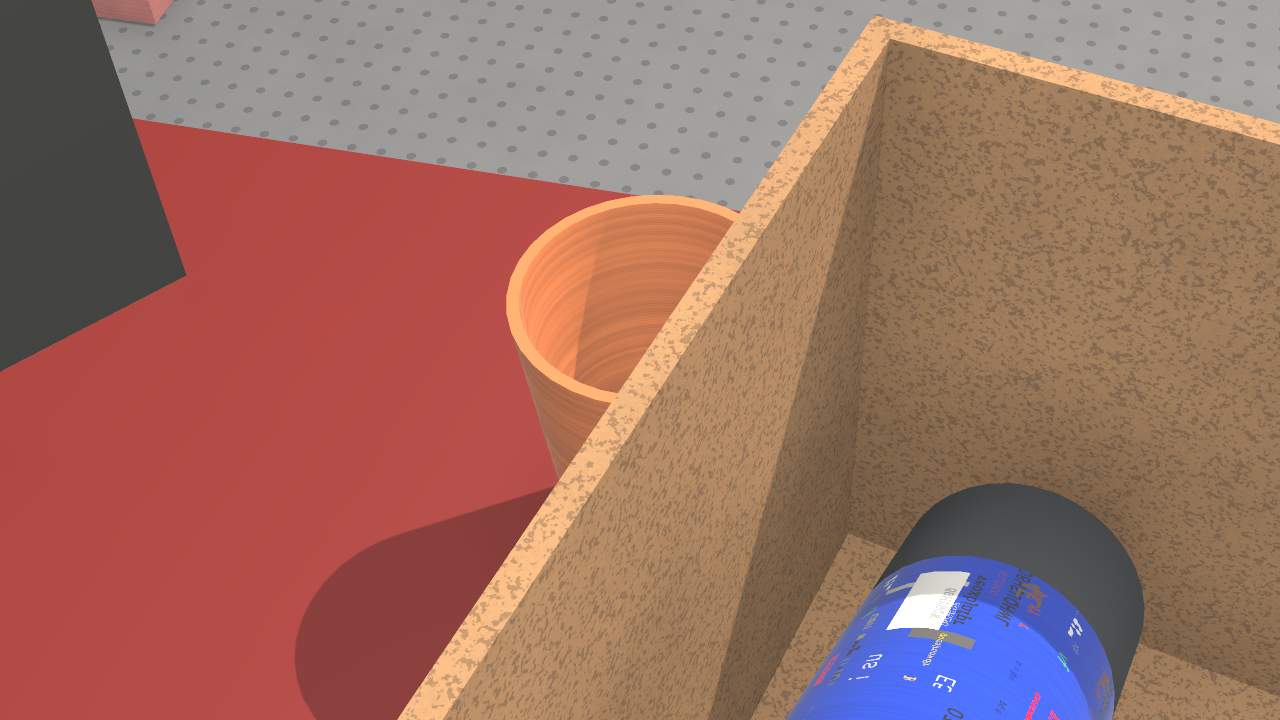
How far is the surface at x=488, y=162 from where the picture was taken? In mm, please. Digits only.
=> 1542
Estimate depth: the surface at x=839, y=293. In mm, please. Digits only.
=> 365
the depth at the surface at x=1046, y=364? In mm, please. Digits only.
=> 379
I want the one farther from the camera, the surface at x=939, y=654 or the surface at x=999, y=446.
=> surface at x=999, y=446
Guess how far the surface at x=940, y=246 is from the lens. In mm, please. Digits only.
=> 369
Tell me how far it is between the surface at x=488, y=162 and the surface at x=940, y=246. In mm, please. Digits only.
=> 1201
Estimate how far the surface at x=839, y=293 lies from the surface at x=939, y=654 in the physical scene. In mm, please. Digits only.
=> 81
